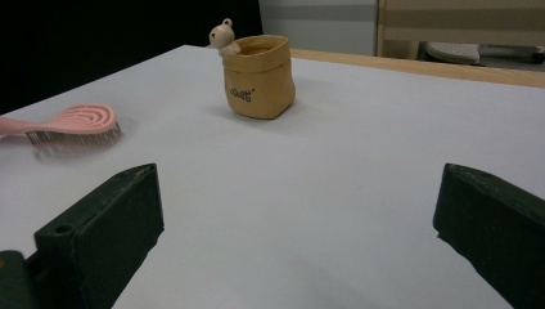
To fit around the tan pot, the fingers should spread 0.074 m.
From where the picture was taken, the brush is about 0.330 m away.
